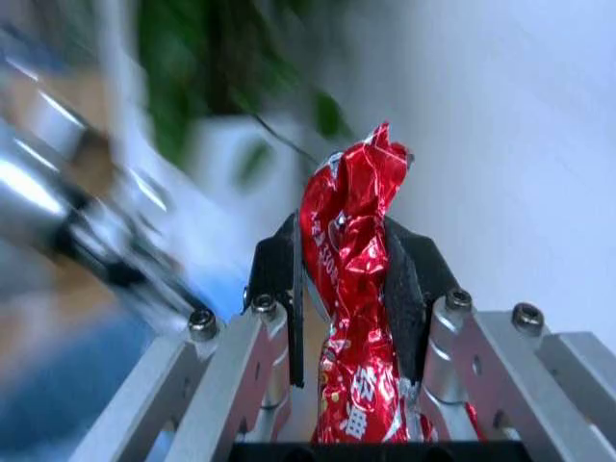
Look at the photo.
[request] Does point (295,156) fall at a range of less than 120 cm from the camera? Return a boolean.
[reply] true
[request] camera to the red foil wrapper at (347,318) distance pls
Answer in cm.
[reply] roughly 11.6 cm
[request] For point (174,100) and point (441,182), whose distance to the camera is larger?
[reply] point (441,182)
[request] What is the distance between the camera and point (486,20), in cm?
[reply] roughly 68.5 cm
[request] How far into the scene is point (210,206), counting from the camera, in cm?
[reply] roughly 75.2 cm
[request] checking depth order, point (244,152) or point (346,327) nearer the camera?
[reply] point (346,327)
[request] Tell me the distance between point (441,182) and the red foil wrapper at (347,318). Answer in cm.
[reply] roughly 79.8 cm
